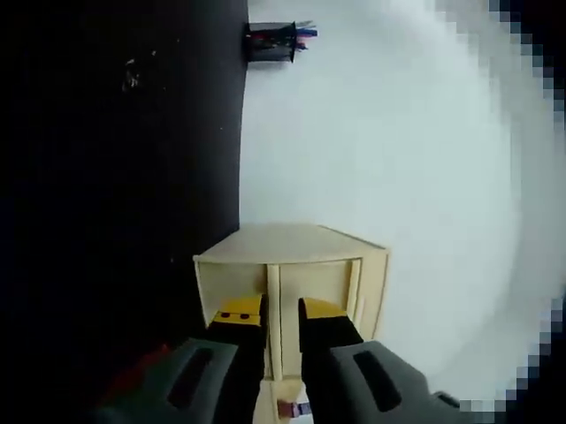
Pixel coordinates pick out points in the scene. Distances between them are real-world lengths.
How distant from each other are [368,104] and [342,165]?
0.17 m

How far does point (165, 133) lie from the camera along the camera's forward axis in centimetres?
7.5

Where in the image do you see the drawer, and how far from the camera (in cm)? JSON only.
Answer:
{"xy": [309, 292], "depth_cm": 12.2}

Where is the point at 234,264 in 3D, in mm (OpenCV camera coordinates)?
(-34, 35, 119)

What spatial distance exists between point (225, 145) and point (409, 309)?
527 mm

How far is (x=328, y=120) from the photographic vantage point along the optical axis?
0.34 metres

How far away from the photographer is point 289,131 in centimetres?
33.0

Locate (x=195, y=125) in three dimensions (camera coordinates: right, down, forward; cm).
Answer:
(-6.6, -6.2, 11.3)

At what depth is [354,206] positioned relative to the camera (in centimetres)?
33.9

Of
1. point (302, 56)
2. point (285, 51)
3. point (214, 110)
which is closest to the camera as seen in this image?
point (214, 110)

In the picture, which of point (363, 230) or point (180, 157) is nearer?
point (180, 157)

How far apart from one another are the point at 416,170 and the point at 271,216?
345 mm

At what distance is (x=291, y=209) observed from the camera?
331 millimetres

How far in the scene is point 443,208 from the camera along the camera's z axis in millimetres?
361

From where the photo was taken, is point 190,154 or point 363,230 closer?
point 190,154

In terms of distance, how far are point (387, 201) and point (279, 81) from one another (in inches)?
13.37

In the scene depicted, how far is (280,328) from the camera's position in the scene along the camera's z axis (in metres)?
0.12

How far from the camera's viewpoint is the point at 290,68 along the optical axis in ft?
1.08
